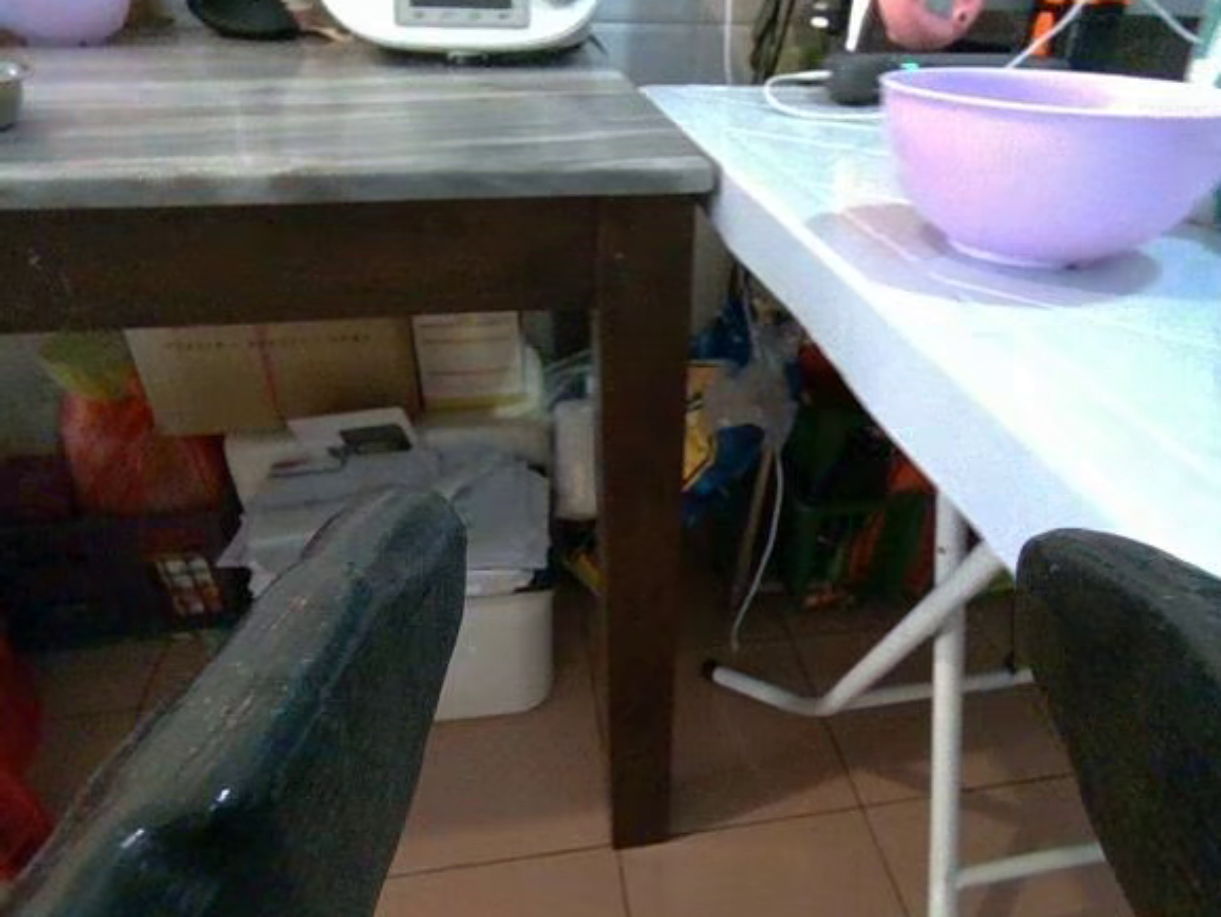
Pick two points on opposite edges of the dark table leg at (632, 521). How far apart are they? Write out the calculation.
True size ≈ 6.0 cm
Endpoints: (602, 521), (678, 523)
Size in pixels = sqrt((678 - 602)^2 + (523 - 521)^2) = 76 px
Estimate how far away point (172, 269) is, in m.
0.48
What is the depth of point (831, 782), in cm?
98.7
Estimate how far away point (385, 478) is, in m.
0.99
